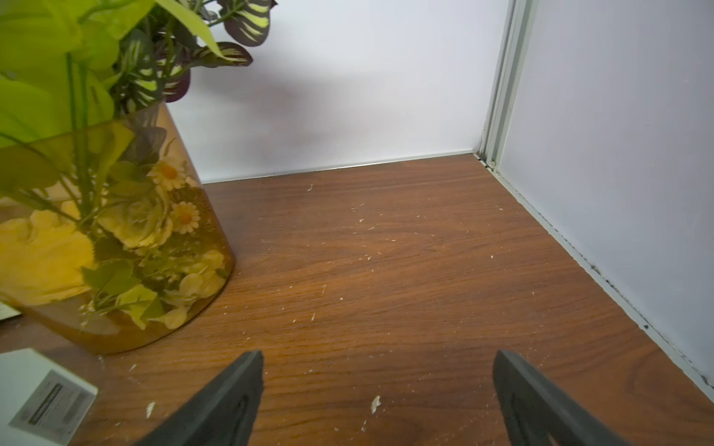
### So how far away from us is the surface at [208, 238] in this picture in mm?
~242 millimetres

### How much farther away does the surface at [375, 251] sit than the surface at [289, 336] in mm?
~71 millimetres

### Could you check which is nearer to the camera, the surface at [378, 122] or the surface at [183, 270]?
the surface at [183, 270]

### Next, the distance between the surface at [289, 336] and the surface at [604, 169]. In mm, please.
~368 millimetres

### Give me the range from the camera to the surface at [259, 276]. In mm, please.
~279 millimetres

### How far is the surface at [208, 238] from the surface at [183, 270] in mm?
~34 millimetres

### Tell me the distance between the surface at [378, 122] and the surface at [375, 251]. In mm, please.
~253 millimetres

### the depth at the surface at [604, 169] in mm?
~275 millimetres

